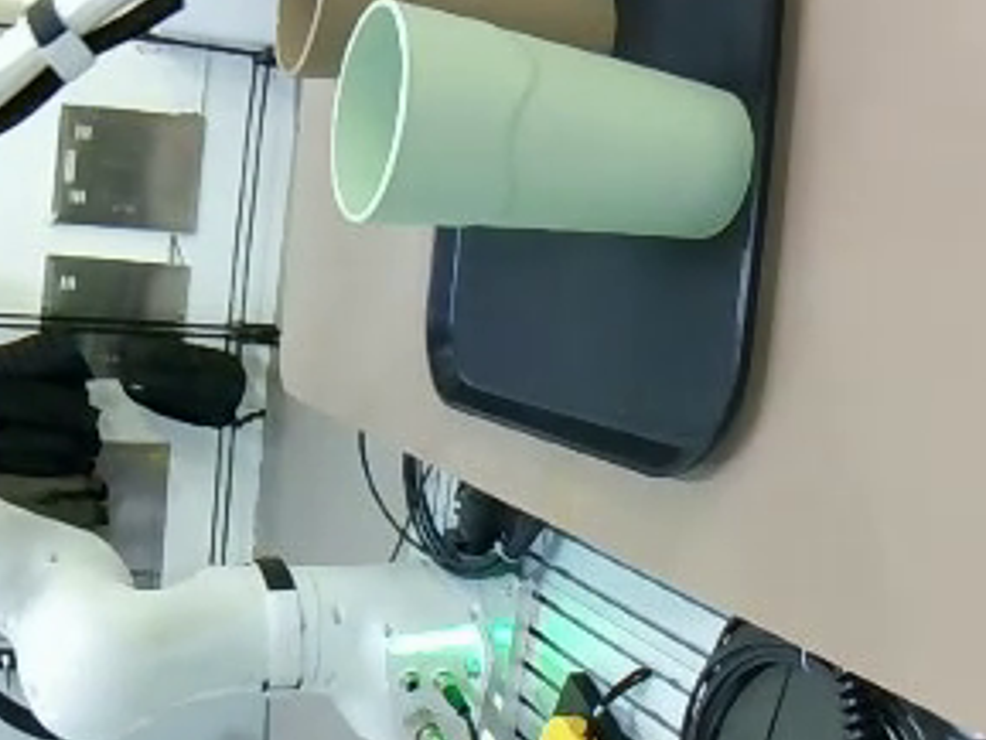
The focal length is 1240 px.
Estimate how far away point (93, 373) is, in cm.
403.3
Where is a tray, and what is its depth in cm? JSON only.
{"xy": [602, 346], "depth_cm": 61.0}
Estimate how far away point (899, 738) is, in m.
0.581
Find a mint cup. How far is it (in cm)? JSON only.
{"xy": [475, 124], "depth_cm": 43.5}
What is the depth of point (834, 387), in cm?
44.9
